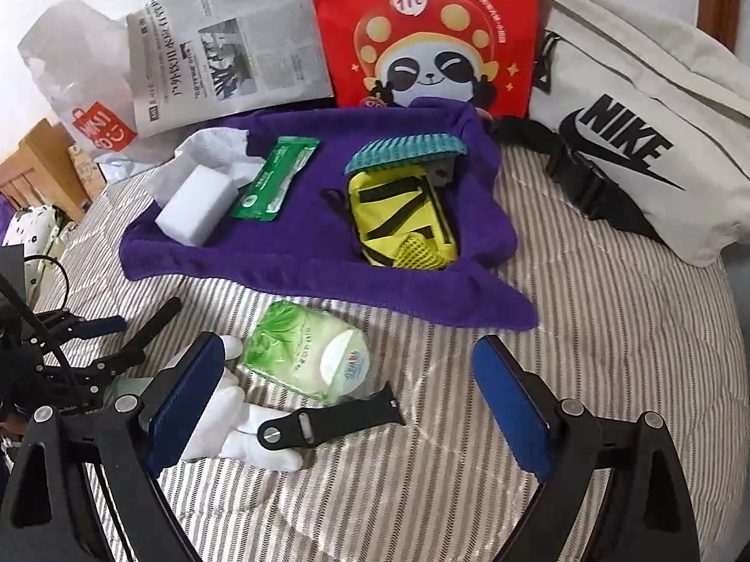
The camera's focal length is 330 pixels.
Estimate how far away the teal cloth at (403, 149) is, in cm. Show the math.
Real size ≈ 9.0 cm
Edge pixels: (348, 160), (462, 139)
Size in pixels = √((462 - 348)² + (160 - 139)²) = 116 px
Distance from the camera = focal length · real size / size in pixels = 330 · 9.0 / 116 = 25.6 cm
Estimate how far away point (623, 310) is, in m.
0.191
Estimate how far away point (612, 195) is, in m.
0.221
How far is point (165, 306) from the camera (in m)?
0.273
